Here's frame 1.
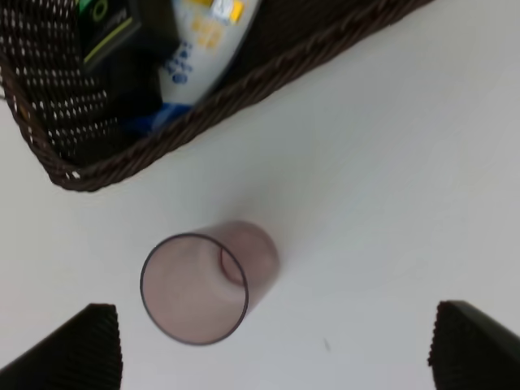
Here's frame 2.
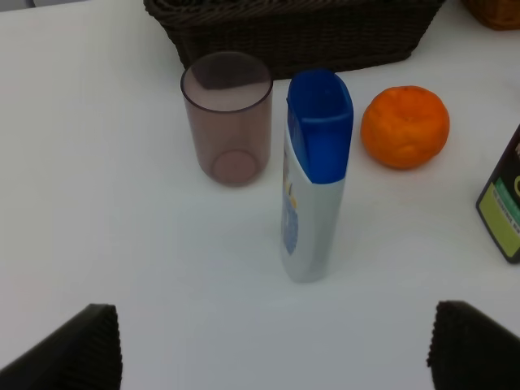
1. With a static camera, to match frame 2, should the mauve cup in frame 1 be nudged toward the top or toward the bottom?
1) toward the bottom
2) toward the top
2)
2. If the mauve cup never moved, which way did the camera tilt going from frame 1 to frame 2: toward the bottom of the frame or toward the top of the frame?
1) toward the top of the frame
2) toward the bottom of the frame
2)
